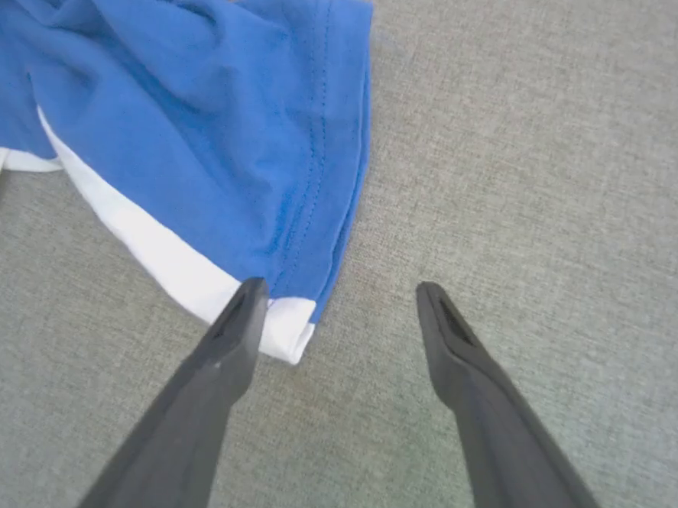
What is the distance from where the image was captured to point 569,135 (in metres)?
0.138

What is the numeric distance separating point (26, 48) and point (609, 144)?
215 mm

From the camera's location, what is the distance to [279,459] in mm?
123

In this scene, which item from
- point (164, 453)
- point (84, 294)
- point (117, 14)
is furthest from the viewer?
point (84, 294)

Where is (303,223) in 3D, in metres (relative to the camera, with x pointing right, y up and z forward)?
(-0.012, 0.011, 0.131)

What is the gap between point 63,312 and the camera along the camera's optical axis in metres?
0.138

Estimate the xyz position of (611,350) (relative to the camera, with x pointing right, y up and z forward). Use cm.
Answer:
(8.6, -3.1, 12.1)

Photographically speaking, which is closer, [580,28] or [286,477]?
[286,477]

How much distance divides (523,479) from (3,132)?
0.674 ft

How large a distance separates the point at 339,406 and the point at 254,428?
1.16 inches

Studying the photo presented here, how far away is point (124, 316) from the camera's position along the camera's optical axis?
0.443 ft

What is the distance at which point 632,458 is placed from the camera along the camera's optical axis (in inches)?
4.49

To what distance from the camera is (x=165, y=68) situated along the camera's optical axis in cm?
12.2

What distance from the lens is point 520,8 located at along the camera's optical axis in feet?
0.506

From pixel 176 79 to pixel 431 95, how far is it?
3.60 inches

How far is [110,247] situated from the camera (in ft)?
0.461

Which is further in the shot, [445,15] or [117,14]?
[445,15]

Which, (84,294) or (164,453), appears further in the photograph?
(84,294)

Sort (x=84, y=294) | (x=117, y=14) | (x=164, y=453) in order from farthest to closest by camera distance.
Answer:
1. (x=84, y=294)
2. (x=117, y=14)
3. (x=164, y=453)

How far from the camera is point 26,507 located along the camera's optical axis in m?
0.131

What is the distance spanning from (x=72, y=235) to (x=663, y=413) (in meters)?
0.213

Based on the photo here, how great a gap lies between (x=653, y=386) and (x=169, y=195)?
0.543ft

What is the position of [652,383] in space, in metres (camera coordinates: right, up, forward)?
(0.097, -0.040, 0.118)
